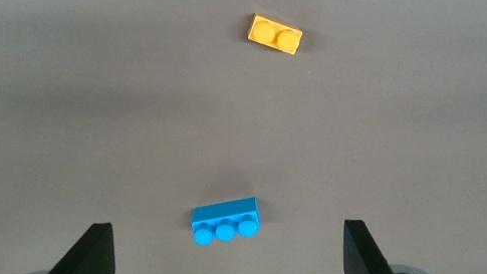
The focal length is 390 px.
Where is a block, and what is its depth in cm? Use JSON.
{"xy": [224, 220], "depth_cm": 55.1}
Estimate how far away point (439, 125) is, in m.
0.568
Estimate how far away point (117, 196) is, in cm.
57.5
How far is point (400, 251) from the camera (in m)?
0.624
